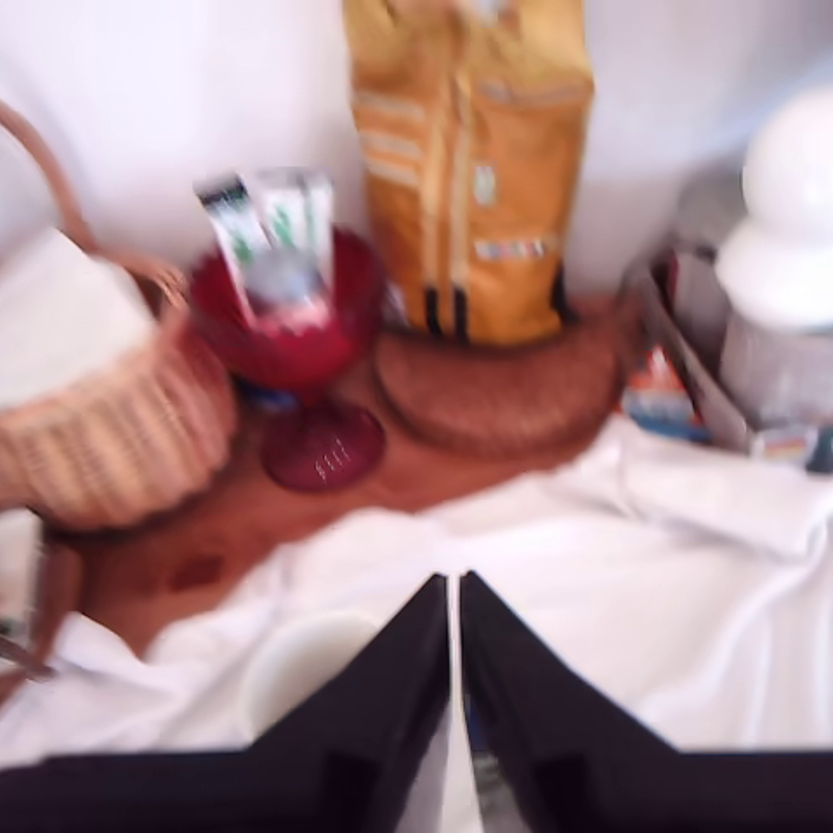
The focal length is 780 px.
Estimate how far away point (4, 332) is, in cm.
48.0
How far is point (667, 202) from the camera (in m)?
0.64
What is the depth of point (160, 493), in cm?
51.7
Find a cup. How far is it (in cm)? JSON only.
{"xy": [313, 649], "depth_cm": 40.2}
